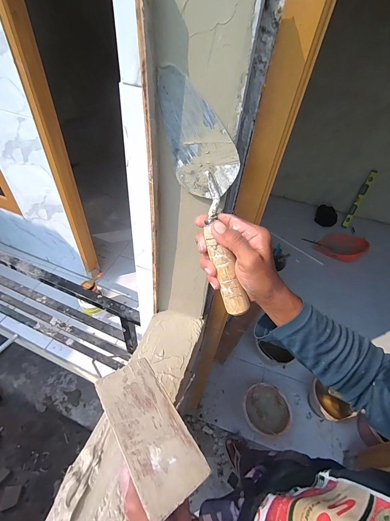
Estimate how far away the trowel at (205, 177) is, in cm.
34.0
